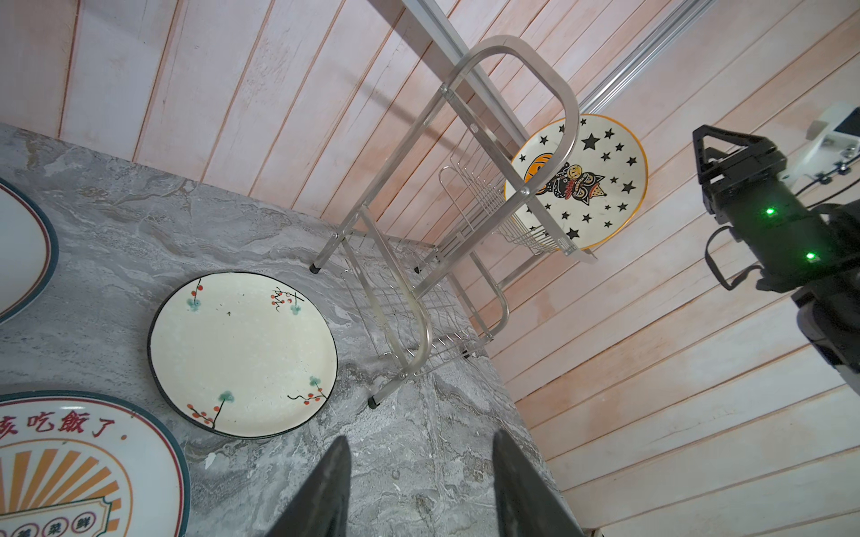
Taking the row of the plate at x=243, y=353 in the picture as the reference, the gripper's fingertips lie below it.
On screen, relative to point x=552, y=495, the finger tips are higher.
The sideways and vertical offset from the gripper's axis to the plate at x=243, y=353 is 199 millimetres left and 139 millimetres down.
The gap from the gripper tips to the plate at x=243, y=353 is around 322 millimetres.
